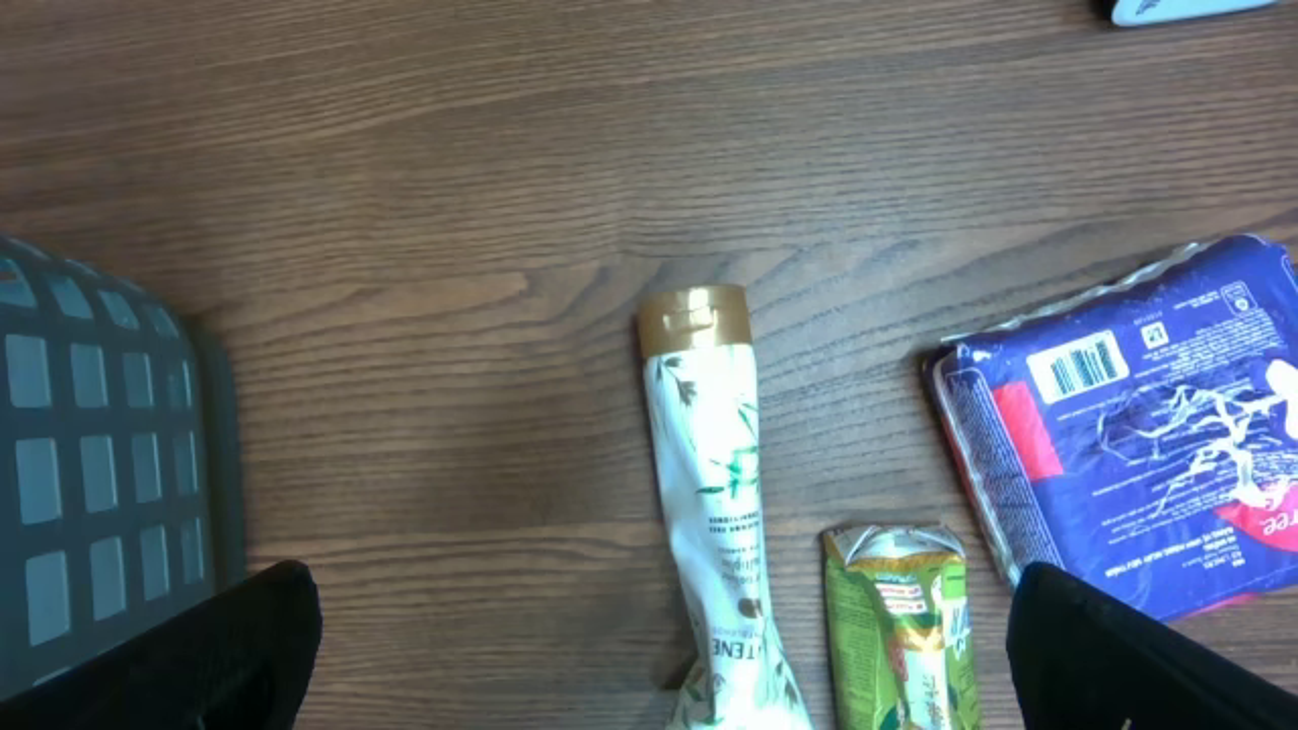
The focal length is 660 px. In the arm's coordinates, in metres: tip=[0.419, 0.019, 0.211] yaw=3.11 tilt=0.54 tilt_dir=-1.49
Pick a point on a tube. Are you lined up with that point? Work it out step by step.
Tube: at (741, 692)
Spot straight below the gripper: (675, 487)
Gap right in the picture ≈ 0.026 m
Gap up in the picture ≈ -0.075 m
Picture right, in the arm's axes = (cos(yaw), sin(yaw)) = (cos(3.11), sin(3.11)) = (-1.000, 0.032)
Picture up, in the arm's axes = (-sin(yaw), cos(yaw)) = (-0.032, -1.000)
Move = gap right × picture right + gap up × picture up = 0.026 × (-1.000, 0.032) + (-0.075) × (-0.032, -1.000) = (-0.024, 0.076) m
Target = tip + move = (0.419, 0.019) + (-0.024, 0.076) = (0.395, 0.095) m
Length of the move = √((-0.024)² + 0.076²) = 0.080 m
Lined up (within 0.02 m)? 0.080 ≥ 0.02, so no
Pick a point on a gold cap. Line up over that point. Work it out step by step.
Gold cap: at (692, 317)
Spot straight below the gripper: (675, 487)
Gap right in the picture ≈ 0.006 m
Gap up in the picture ≈ 0.068 m
Picture right, in the arm's axes = (cos(yaw), sin(yaw)) = (cos(3.11), sin(3.11)) = (-1.000, 0.032)
Picture up, in the arm's axes = (-sin(yaw), cos(yaw)) = (-0.032, -1.000)
Move = gap right × picture right + gap up × picture up = 0.006 × (-1.000, 0.032) + 0.068 × (-0.032, -1.000) = (-0.008, -0.068) m
Target = tip + move = (0.419, 0.019) + (-0.008, -0.068) = (0.411, -0.049) m
Length of the move = √((-0.008)² + (-0.068)²) = 0.068 m
Lined up to begin with (within 0.02 m)? 0.068 ≥ 0.02, so no
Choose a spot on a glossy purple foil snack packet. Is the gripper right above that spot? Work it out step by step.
Glossy purple foil snack packet: at (1116, 402)
Spot straight below the gripper: (675, 487)
Gap right in the picture ≈ 0.164 m
Gap up in the picture ≈ 0.035 m
Picture right, in the arm's axes = (cos(yaw), sin(yaw)) = (cos(3.11), sin(3.11)) = (-1.000, 0.032)
Picture up, in the arm's axes = (-sin(yaw), cos(yaw)) = (-0.032, -1.000)
Move = gap right × picture right + gap up × picture up = 0.164 × (-1.000, 0.032) + 0.035 × (-0.032, -1.000) = (-0.165, -0.030) m
Target = tip + move = (0.419, 0.019) + (-0.165, -0.030) = (0.254, -0.011) m
Length of the move = √((-0.165)² + (-0.030)²) = 0.168 m
Lined up (within 0.02 m)? 0.168 ≥ 0.02, so no
